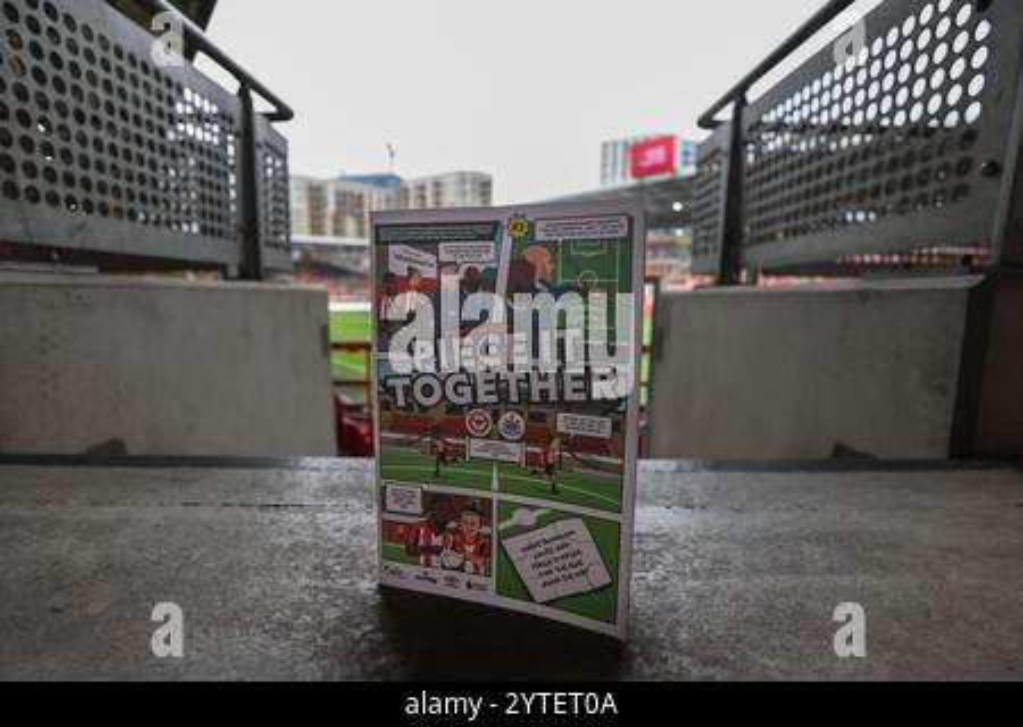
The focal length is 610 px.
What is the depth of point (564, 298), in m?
0.340
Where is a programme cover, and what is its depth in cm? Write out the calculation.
Pixel: (510, 403)
Edges: (501, 212), (524, 612)
Apparent span = √((524 - 501)² + (612 - 212)²) = 401 px
Physical span ≈ 23.3 cm
Distance = focal length × physical span / apparent span = 610 × 23.3 / 401 = 35.4 cm
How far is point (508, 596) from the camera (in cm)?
36.6
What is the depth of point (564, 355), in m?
0.345
